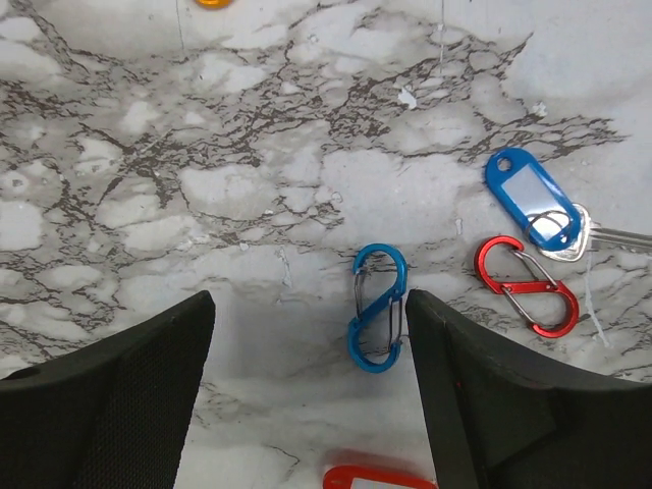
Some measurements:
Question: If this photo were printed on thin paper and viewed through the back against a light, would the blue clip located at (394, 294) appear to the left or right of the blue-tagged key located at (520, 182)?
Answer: right

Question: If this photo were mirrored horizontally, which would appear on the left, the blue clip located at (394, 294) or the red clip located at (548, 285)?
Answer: the red clip

